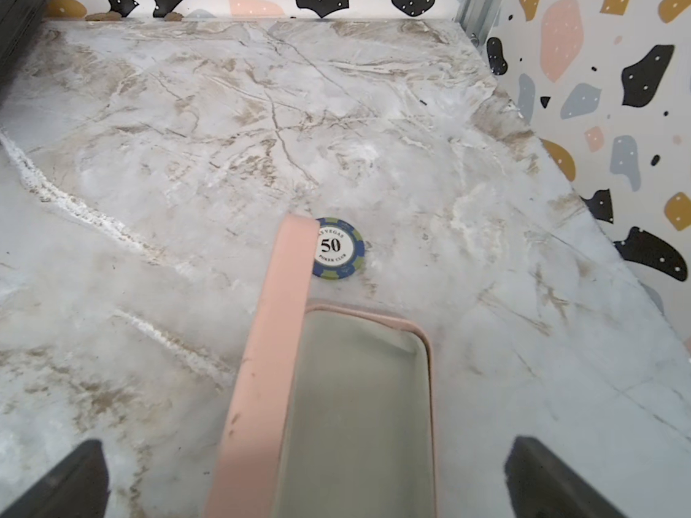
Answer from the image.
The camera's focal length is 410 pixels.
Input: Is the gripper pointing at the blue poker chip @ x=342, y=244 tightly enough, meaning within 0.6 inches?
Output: nope
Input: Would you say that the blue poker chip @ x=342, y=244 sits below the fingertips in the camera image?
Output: nope
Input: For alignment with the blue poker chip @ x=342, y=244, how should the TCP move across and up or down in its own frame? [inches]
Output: right 0.6 inches, then down 1.2 inches
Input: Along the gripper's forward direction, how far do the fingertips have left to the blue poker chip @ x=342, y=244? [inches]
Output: around 5.9 inches
